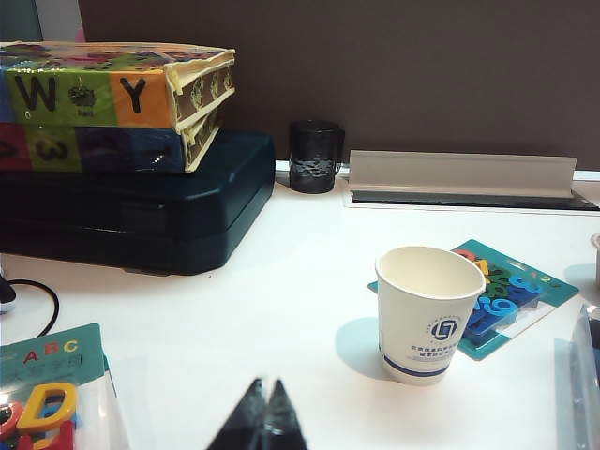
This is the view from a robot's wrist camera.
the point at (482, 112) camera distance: 69.1 centimeters.
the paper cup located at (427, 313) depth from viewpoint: 28.1 centimeters.
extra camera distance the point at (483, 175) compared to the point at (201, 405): 40.7 centimeters.
